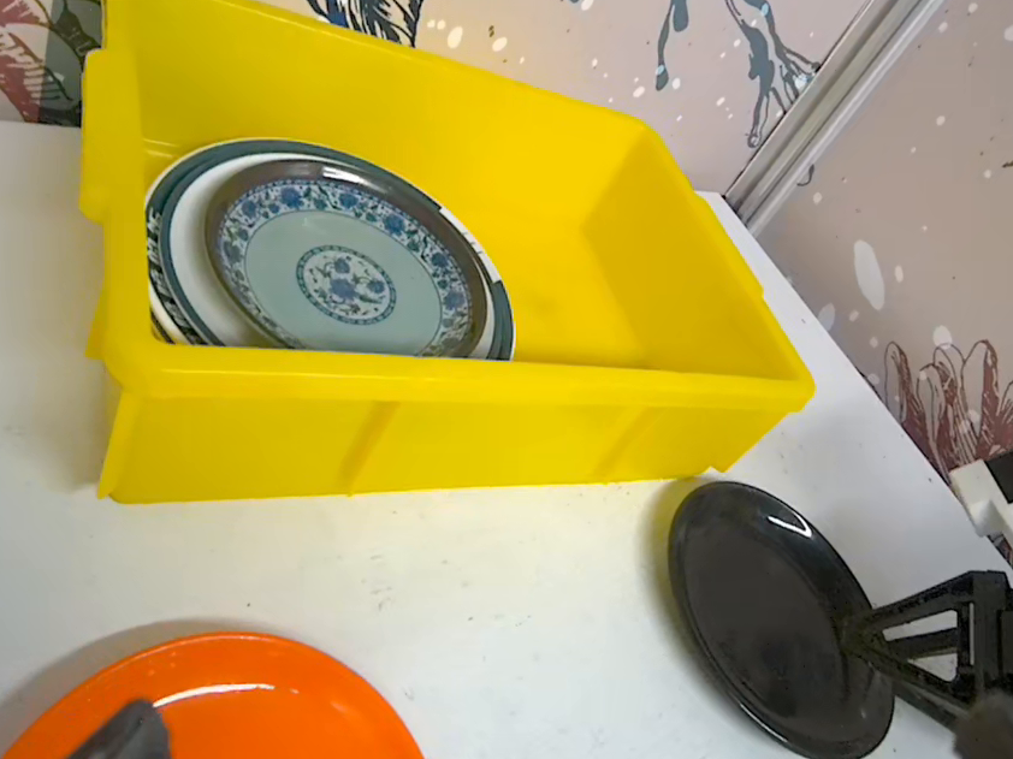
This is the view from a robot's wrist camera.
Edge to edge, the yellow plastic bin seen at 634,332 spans 25 cm.
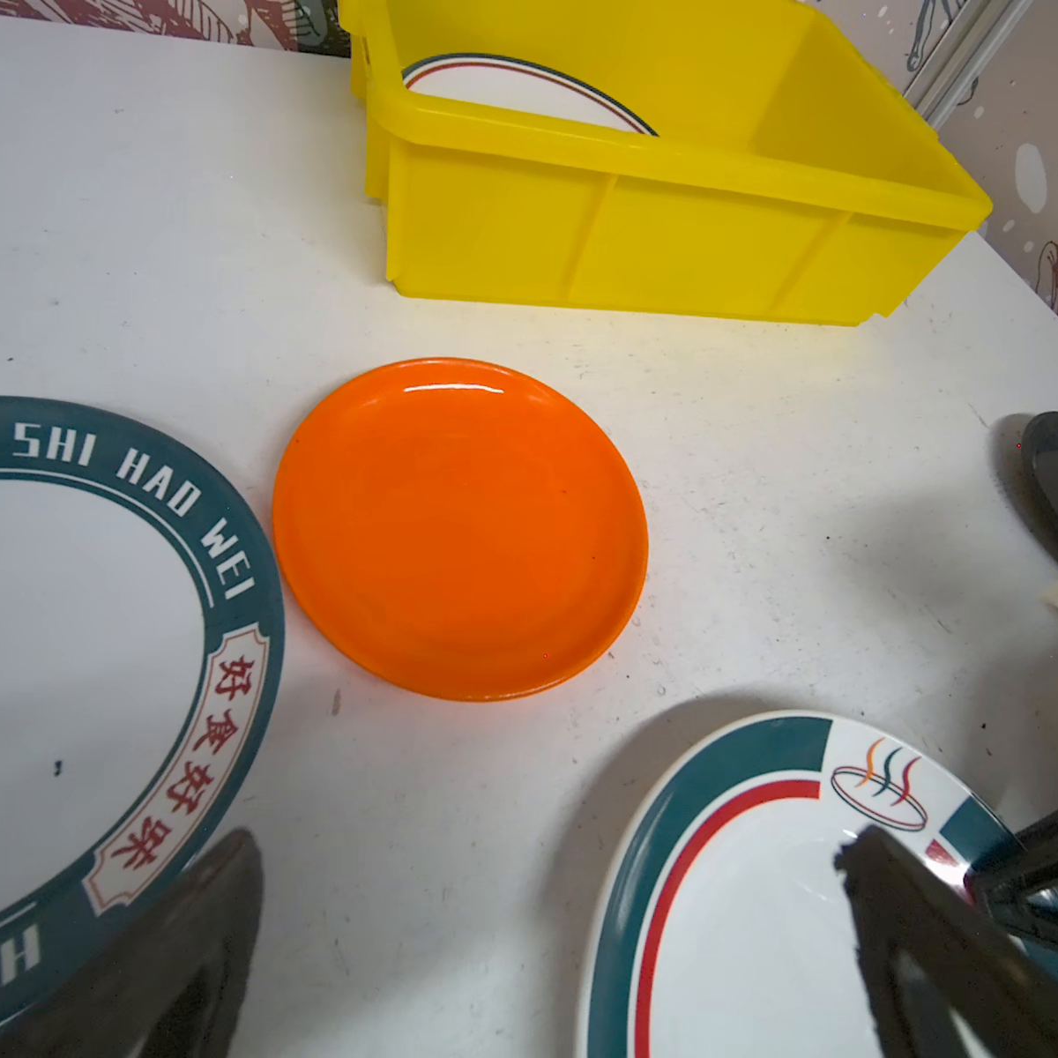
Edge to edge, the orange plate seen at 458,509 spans 15 cm.
